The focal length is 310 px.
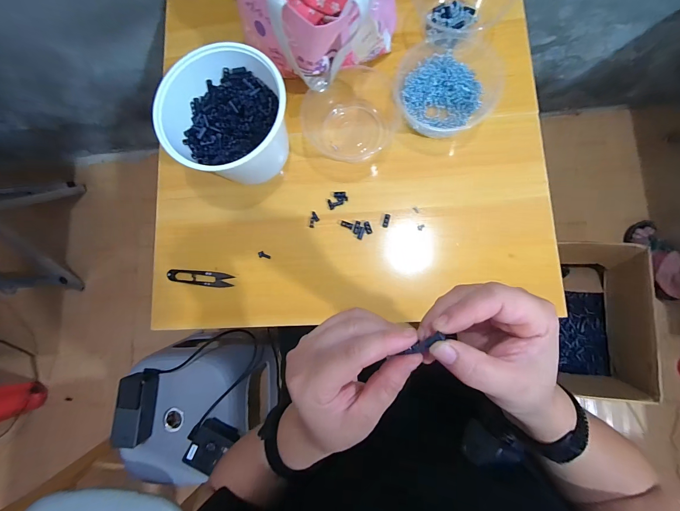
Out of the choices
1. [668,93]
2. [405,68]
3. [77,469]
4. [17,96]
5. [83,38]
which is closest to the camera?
[405,68]

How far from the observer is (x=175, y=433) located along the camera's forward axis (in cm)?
63.1

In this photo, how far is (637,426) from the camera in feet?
2.714

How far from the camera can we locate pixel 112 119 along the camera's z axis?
89.6cm

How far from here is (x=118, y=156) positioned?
1.077 m

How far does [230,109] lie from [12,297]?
3.508 feet

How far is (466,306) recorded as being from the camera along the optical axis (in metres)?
0.181

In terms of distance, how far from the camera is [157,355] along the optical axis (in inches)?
28.07

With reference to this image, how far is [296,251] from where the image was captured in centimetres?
46.1

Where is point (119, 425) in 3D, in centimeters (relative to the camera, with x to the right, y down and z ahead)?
(-42.2, 32.6, 58.7)

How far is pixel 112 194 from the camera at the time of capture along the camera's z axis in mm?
1082

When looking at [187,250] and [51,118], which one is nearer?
[187,250]

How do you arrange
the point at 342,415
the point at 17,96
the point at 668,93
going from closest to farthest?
the point at 342,415 → the point at 17,96 → the point at 668,93

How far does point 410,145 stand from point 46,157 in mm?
1423

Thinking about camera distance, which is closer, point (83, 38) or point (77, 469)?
point (83, 38)

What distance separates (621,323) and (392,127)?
30.10 inches

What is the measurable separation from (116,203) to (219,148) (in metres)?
0.901

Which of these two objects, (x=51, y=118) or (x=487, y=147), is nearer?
(x=487, y=147)

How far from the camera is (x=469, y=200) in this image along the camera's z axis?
463mm

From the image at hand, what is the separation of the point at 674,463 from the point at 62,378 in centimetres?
175.0

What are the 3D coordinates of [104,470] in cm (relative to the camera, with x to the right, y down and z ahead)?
(-57.3, 52.3, 74.4)

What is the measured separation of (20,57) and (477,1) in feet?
3.112

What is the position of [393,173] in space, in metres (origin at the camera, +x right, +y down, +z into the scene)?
(0.081, -0.126, 0.468)
